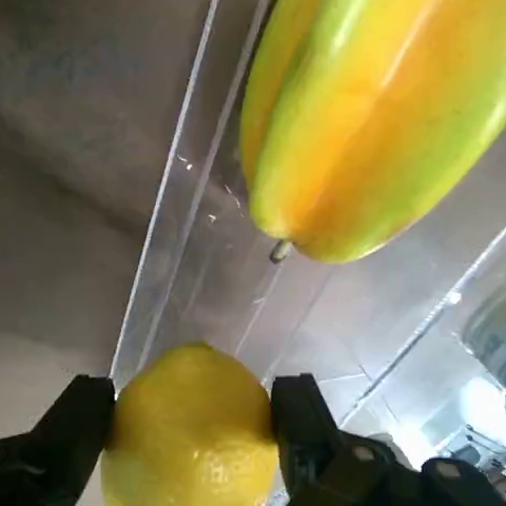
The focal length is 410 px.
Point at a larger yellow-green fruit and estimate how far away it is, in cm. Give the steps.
Position in the image: (387, 117)
Endpoints: (239, 131), (501, 131)
Span in the image = 501 − 239 = 262 px
Physical span ≈ 6.6 cm
Distance = focal length × physical span ÷ span in the image = 410 × 6.6 ÷ 262 = 10.3 cm
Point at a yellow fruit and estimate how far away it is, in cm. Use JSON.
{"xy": [192, 427], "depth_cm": 11.9}
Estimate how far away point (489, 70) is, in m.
0.089
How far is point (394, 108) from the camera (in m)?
0.097
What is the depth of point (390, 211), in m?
0.107
